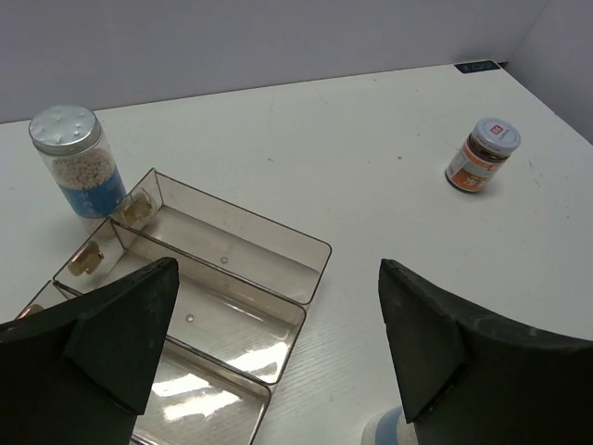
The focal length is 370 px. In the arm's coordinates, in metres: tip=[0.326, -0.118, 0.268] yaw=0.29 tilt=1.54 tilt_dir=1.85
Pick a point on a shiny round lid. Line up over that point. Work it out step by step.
Shiny round lid: at (65, 130)
Where the gripper would land: (249, 403)
Error right in the picture ~ -0.186 m
Error up in the picture ~ 0.188 m
Picture right, in the arm's axes = (cos(yaw), sin(yaw)) = (cos(0.29), sin(0.29)) = (0.958, 0.286)
Picture up, in the arm's axes = (-sin(yaw), cos(yaw)) = (-0.286, 0.958)
Move = error right * picture right + error up * picture up = -0.186 * (0.958, 0.286) + 0.188 * (-0.286, 0.958) = (-0.232, 0.127) m
Target = tip + move = (0.326, -0.118) + (-0.232, 0.127) = (0.094, 0.009) m
Distance to move = sqrt((-0.232)**2 + 0.127**2) = 0.264 m
Lined up before moving (within 0.02 m)? 0.264 >= 0.02, so no
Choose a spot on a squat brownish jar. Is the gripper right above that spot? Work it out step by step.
Squat brownish jar: at (493, 141)
Where the gripper would land: (249, 403)
Error right in the picture ~ 0.292 m
Error up in the picture ~ 0.301 m
Picture right, in the arm's axes = (cos(yaw), sin(yaw)) = (cos(0.29), sin(0.29)) = (0.958, 0.286)
Picture up, in the arm's axes = (-sin(yaw), cos(yaw)) = (-0.286, 0.958)
Move = error right * picture right + error up * picture up = 0.292 * (0.958, 0.286) + 0.301 * (-0.286, 0.958) = (0.194, 0.372) m
Target = tip + move = (0.326, -0.118) + (0.194, 0.372) = (0.520, 0.254) m
Distance to move = sqrt(0.194**2 + 0.372**2) = 0.420 m
Lined up (within 0.02 m)? 0.420 >= 0.02, so no
